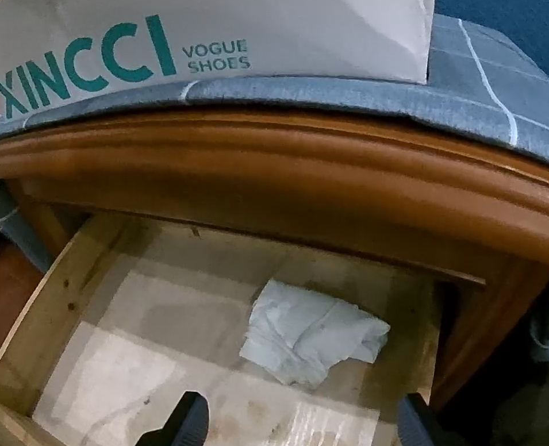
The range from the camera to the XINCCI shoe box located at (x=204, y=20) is six inches.
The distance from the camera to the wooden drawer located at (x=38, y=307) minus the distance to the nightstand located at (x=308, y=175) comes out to six inches.
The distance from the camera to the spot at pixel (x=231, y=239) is fifteen inches.
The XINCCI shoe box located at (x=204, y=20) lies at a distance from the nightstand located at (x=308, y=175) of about four inches.
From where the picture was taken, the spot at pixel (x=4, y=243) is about thirty-seven inches away.
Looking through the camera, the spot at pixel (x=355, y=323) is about ten inches away.
